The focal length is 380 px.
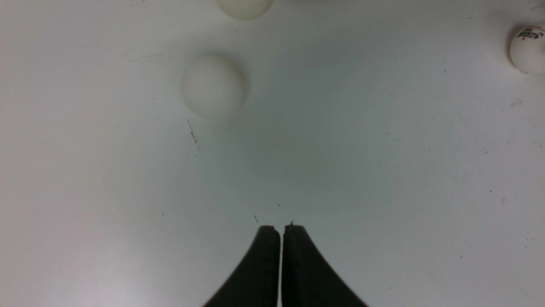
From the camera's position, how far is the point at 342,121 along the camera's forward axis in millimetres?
282

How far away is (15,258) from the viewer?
0.224 metres

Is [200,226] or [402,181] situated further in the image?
[402,181]

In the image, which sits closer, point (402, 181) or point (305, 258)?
point (305, 258)

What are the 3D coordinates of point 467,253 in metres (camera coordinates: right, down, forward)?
(0.147, 0.072, 0.294)

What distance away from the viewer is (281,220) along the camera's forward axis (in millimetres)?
263

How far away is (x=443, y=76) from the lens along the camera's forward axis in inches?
12.08

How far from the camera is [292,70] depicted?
277 millimetres

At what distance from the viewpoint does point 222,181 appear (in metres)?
0.257

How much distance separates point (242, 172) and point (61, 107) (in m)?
0.120

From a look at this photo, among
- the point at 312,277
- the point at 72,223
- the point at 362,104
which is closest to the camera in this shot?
the point at 312,277

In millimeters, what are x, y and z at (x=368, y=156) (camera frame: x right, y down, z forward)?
(70, -1, 284)

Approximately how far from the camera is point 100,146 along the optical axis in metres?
0.241

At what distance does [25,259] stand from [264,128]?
0.541ft

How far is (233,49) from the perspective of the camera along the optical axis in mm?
268

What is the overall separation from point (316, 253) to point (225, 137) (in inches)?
6.84

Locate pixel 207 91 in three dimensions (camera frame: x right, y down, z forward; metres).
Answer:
(-0.045, -0.045, 0.258)

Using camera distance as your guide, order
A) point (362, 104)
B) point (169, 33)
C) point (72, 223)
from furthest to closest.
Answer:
point (362, 104) → point (169, 33) → point (72, 223)

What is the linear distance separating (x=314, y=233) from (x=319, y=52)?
13.2cm

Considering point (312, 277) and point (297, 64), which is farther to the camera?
point (297, 64)

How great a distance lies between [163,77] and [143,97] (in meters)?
0.018

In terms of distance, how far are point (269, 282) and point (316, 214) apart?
189 millimetres

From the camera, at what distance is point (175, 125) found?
25.3 cm
